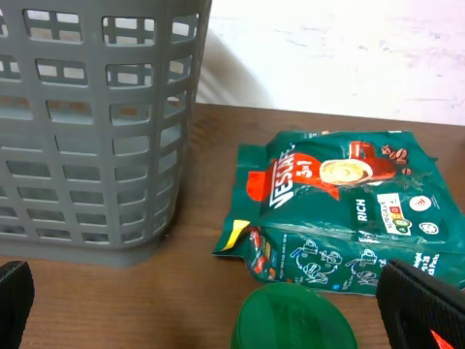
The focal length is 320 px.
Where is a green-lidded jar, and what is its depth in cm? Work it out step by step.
Position in the image: (290, 319)
Edge pixels: (239, 315), (342, 315)
Span in pixels = 342 - 239 = 103 px
Actual span ≈ 6.0 cm
Depth = focal length · actual span / span in pixels = 320 · 6.0 / 103 = 18.6 cm
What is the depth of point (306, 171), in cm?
32.2
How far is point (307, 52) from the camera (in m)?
0.55
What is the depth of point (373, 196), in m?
0.27
